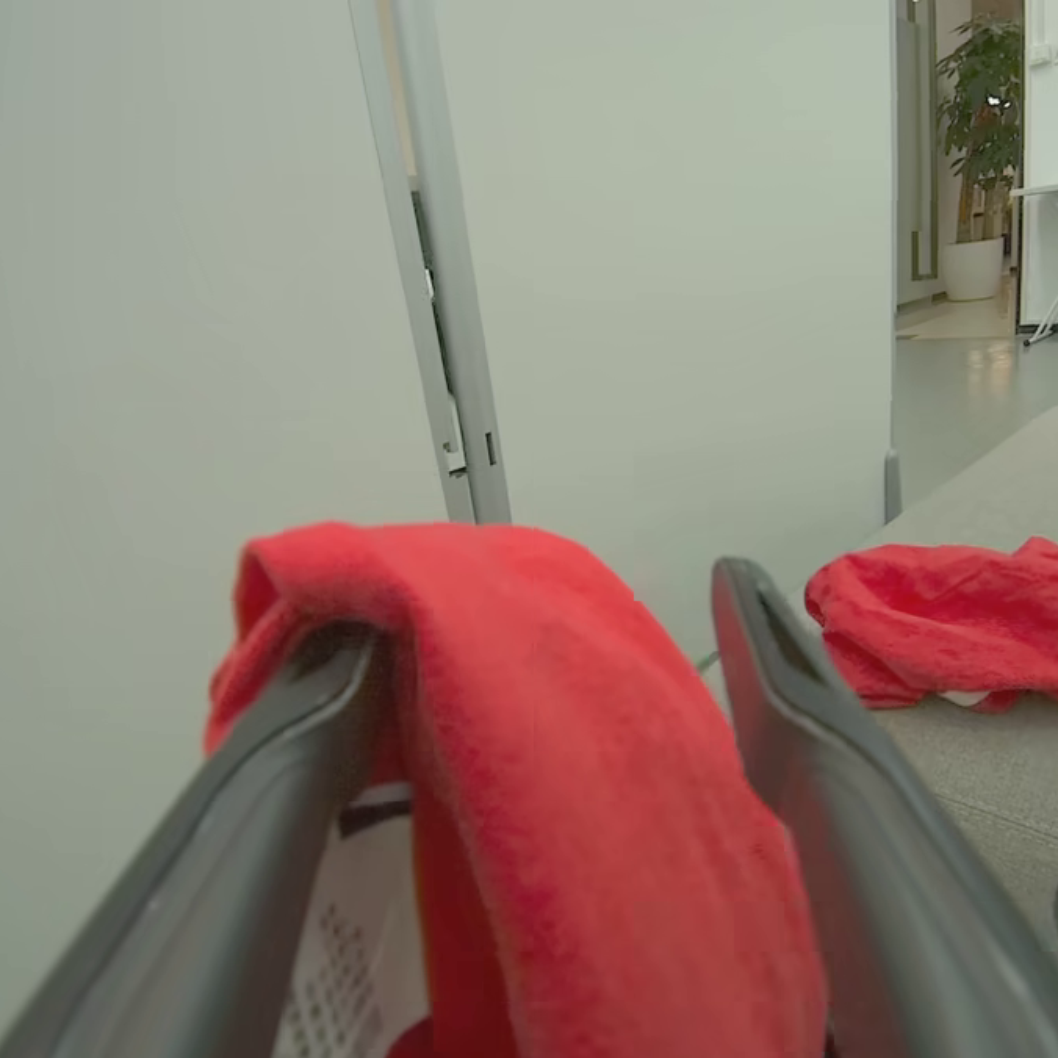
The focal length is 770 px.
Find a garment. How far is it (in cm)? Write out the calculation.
Pixel: (953, 620)
Endpoints: (985, 710), (993, 551)
Apparent span = √((993 − 985)² + (710 − 551)²) = 159 px
Physical span ≈ 10.1 cm
Depth = focal length × physical span ÷ apparent span = 770 × 10.1 ÷ 159 = 48.9 cm
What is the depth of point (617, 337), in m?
0.91
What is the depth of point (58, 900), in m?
0.58
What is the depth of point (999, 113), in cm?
411.4
